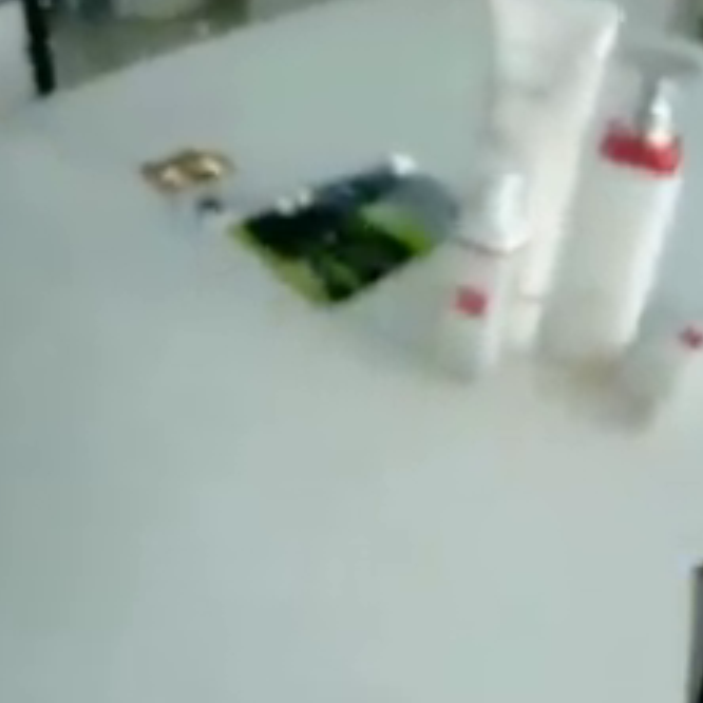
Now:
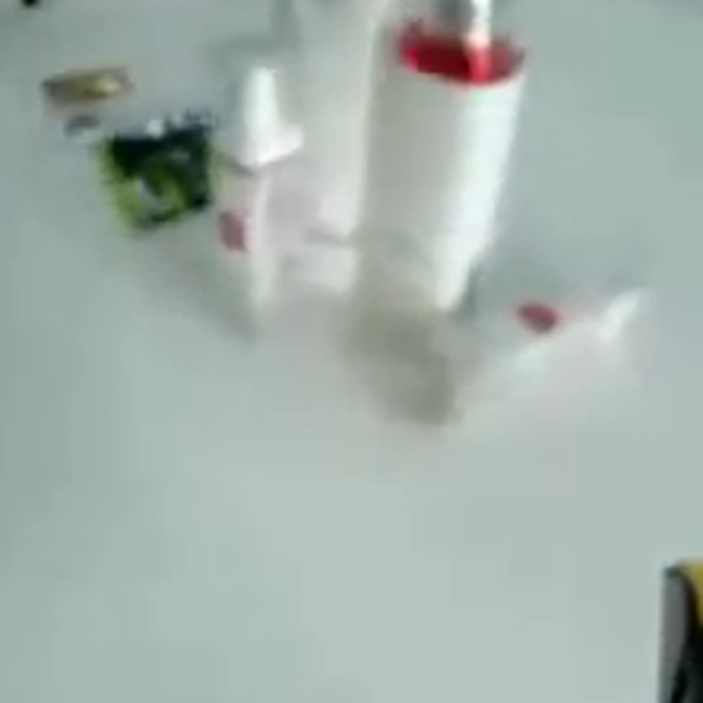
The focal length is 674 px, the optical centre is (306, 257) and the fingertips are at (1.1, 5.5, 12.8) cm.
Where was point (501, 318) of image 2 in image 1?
[667, 344]
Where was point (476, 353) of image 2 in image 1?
[661, 375]
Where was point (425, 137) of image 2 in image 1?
[620, 216]
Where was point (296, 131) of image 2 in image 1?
[527, 220]
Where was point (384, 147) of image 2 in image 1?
[580, 224]
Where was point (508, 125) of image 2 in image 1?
[673, 199]
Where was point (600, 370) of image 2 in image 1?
out of view
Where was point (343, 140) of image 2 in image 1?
[548, 221]
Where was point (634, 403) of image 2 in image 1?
out of view
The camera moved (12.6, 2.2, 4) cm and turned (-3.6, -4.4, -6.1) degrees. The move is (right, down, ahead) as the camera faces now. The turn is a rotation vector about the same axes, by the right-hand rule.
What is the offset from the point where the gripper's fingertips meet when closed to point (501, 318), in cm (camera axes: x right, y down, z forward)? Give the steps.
In image 1: (667, 344)
Lens distortion: too large to triangulate
Estimated depth ≈ 25.6 cm
Right of the camera ≈ 7.7 cm
Down from the camera ≈ 2.4 cm
From the fingertips = (right, down, depth) - fingertips = (7.7, 2.4, 25.6) - (1.1, 5.5, 12.8) = (6.6, -3.1, 12.8) cm
Between the fingers? no
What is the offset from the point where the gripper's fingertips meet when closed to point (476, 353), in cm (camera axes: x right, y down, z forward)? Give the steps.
In image 1: (661, 375)
Lens distortion: too large to triangulate
Estimated depth ≈ 24.4 cm
Right of the camera ≈ 6.4 cm
Down from the camera ≈ 3.6 cm
From the fingertips = (right, down, depth) - fingertips = (6.4, 3.6, 24.4) - (1.1, 5.5, 12.8) = (5.3, -1.9, 11.6) cm
Between the fingers? no
